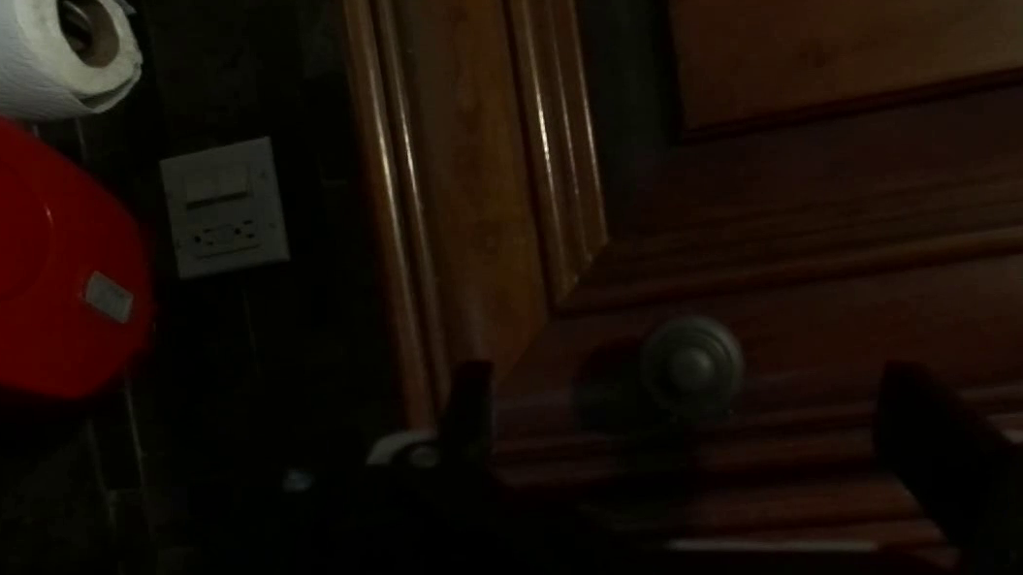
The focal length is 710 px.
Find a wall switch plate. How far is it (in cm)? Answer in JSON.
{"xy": [224, 206], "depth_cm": 65.3}
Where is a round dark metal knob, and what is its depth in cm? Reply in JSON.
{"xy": [692, 367], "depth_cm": 18.5}
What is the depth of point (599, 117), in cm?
21.7
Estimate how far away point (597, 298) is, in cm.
21.6
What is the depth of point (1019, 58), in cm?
18.9
